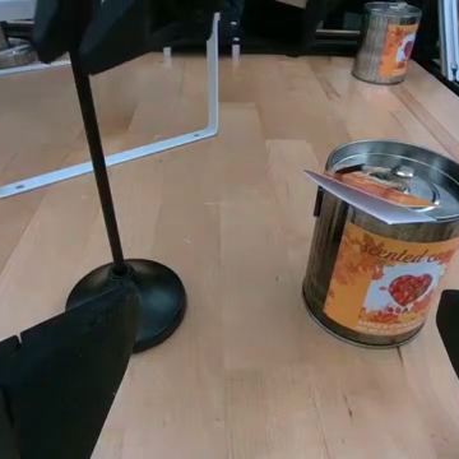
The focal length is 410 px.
tool tip to the labelled can seen at x=379, y=262 along axis (inches):
3
the labelled can seen at x=379, y=262 L-R distance from jaws (inches; use signs: + is right):
+2
